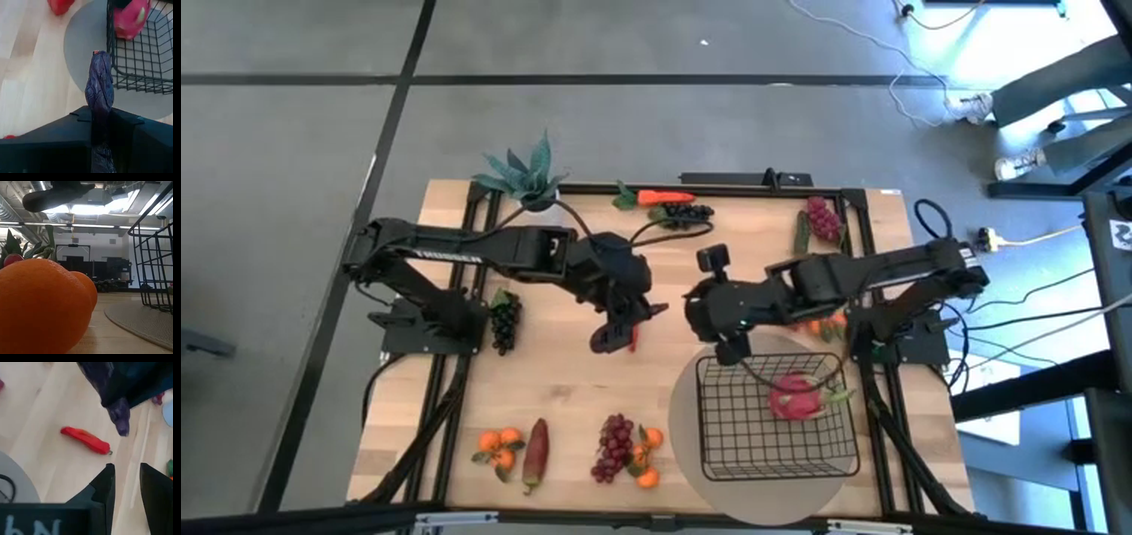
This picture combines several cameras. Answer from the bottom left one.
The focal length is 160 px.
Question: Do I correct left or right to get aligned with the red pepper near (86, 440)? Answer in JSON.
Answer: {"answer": "left"}

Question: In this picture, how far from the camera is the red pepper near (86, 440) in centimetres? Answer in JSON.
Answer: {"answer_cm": 36.4}

